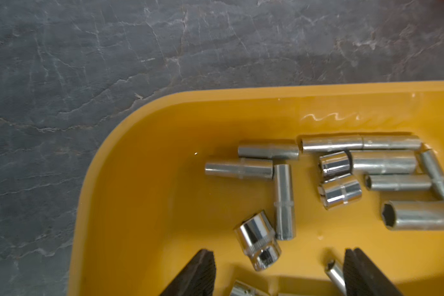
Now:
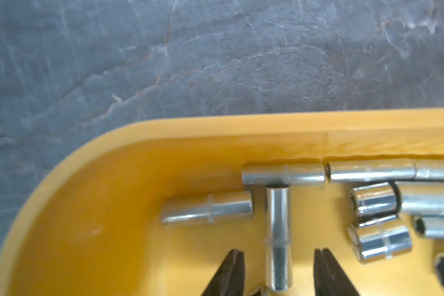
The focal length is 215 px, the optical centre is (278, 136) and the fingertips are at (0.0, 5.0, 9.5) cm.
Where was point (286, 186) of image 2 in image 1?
[271, 158]
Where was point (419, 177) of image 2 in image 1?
[366, 147]
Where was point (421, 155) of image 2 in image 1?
[368, 132]
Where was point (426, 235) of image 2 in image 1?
[372, 187]
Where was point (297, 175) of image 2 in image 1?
[279, 150]
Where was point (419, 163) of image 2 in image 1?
[366, 137]
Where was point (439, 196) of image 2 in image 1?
[379, 158]
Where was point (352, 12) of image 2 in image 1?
[316, 35]
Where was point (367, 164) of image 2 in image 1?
[329, 138]
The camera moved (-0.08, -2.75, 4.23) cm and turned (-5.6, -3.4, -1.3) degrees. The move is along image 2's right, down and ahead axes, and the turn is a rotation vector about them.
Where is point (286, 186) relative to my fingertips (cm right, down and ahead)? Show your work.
Match in image 1: (271, 158)
Lens distortion: small
Corrected for the turn = (271, 158) rotated by (5.6, 3.4, 1.3) degrees = (284, 137)
Parallax in y = 137 - 186 = -49 px
Pixels from centre = 137 - 136 = 1 px
Depth = (focal length * move down - pixels from centre * move ahead) / parallax = (215 * (-2.75) - 1 * 4.23) / (-49) = (-591.25 - 4.23) / (-49) = -595.48 / (-49) = 12.2 cm
Right of the camera ≈ 0.5 cm
Down from the camera ≈ 2.6 cm
Offset = (right, down, depth) - fingertips = (0.5, 2.6, 12.2) - (0.0, 5.0, 9.5) = (0.5, -2.4, 2.7) cm
Between the fingers? no
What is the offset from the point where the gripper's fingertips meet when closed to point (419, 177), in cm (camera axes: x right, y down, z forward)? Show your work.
Match in image 1: (366, 147)
Lens distortion: small
Corrected for the turn = (366, 147) rotated by (5.6, 3.4, 1.3) degrees = (381, 128)
Parallax in y = 128 - 177 = -49 px
Pixels from centre = 128 - 136 = -8 px
Depth = (focal length * move down - pixels from centre * move ahead) / parallax = (215 * (-2.75) - (-8) * 4.23) / (-49) = (-591.25 - (-33.84)) / (-49) = -557.41 / (-49) = 11.4 cm
Right of the camera = (x - centre x) * depth / focal length = (419 - 278) * 11.4 / 215 = 7.5 cm
Down from the camera = (y - centre y) * depth / focal length = (177 - 136) * 11.4 / 215 = 2.2 cm
Offset = (right, down, depth) - fingertips = (7.5, 2.2, 11.4) - (0.0, 5.0, 9.5) = (7.5, -2.8, 1.9) cm
Between the fingers? no
